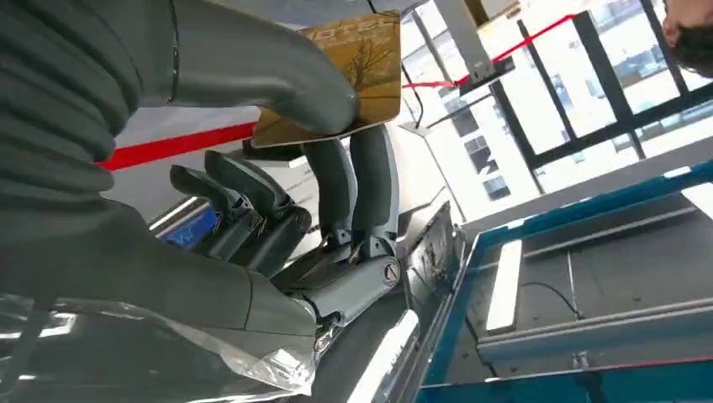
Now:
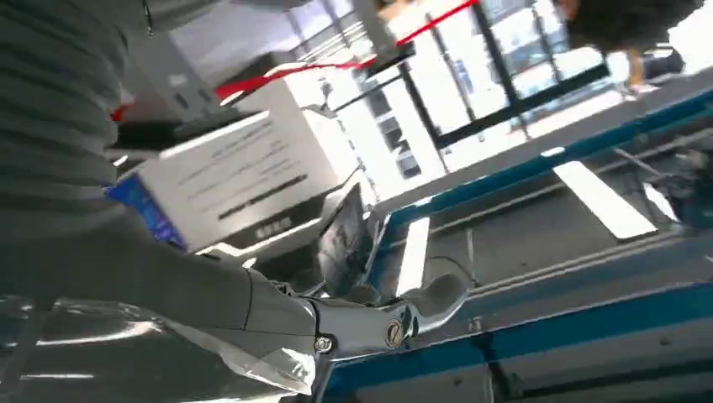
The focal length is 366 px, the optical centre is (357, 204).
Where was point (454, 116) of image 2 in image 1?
[550, 135]
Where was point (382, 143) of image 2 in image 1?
[468, 163]
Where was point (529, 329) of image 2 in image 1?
[651, 373]
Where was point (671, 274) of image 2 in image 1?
out of view
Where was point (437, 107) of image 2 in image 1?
[532, 125]
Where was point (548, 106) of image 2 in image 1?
[666, 121]
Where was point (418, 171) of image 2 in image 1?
[507, 193]
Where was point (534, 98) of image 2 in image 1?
[649, 113]
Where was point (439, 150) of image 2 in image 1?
[532, 170]
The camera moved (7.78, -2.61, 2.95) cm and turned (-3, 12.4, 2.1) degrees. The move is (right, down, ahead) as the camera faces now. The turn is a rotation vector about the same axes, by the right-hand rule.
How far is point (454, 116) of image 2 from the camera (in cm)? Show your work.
In image 1: (550, 135)
Lens distortion: small
Corrected for the turn = (550, 135) rotated by (3, -12.4, -2.1) degrees = (457, 116)
Shift in x = 457 - 454 = 3 px, too small to triangulate
Depth by eye ≈ 483.7 cm
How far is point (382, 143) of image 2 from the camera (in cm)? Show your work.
In image 1: (468, 163)
Lens distortion: small
Corrected for the turn = (468, 163) rotated by (3, -12.4, -2.1) degrees = (384, 143)
Shift in x = 384 - 382 = 2 px, too small to triangulate
Depth by eye ≈ 514.4 cm
